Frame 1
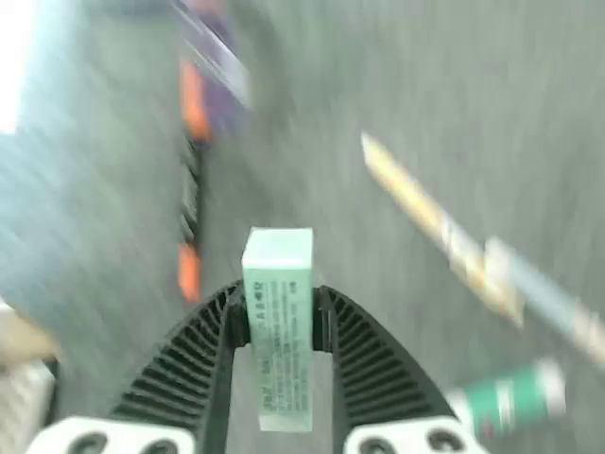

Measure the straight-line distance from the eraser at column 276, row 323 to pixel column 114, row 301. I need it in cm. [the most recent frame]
Roughly 18.7 centimetres
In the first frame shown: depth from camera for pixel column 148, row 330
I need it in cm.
Roughly 26.6 centimetres
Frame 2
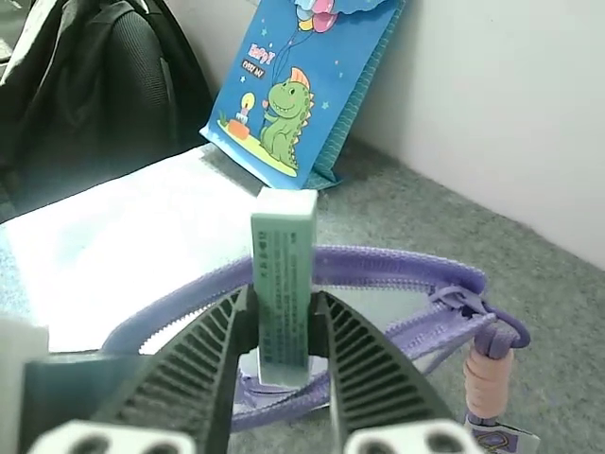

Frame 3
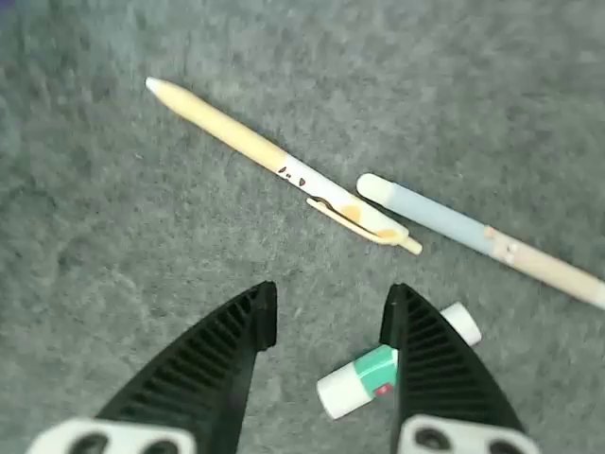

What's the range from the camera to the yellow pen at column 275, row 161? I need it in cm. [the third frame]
Roughly 19.2 centimetres
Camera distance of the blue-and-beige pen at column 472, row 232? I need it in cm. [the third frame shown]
Roughly 20.1 centimetres
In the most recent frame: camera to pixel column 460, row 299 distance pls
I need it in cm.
Roughly 21.7 centimetres
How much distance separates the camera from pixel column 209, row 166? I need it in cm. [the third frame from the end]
Roughly 27.7 centimetres
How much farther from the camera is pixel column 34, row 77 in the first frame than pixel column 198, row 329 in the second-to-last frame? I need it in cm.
17.0 centimetres
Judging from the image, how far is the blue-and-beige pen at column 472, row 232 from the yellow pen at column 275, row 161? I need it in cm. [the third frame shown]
Roughly 9.8 centimetres
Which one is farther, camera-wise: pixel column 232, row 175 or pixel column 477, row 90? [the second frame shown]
Pixel column 232, row 175
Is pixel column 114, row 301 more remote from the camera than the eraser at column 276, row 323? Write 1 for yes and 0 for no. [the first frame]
1
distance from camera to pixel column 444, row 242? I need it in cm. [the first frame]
Roughly 27.8 centimetres
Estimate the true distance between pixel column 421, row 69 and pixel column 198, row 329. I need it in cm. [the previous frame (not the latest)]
Roughly 42.5 centimetres
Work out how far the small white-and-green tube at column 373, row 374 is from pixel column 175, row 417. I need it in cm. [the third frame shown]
Roughly 13.9 centimetres
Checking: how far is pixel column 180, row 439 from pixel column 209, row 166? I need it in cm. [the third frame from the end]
Roughly 22.3 centimetres
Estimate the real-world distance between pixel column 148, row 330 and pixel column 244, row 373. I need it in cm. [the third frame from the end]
Roughly 6.5 centimetres
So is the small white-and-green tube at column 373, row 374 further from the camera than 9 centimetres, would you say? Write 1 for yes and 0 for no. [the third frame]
1
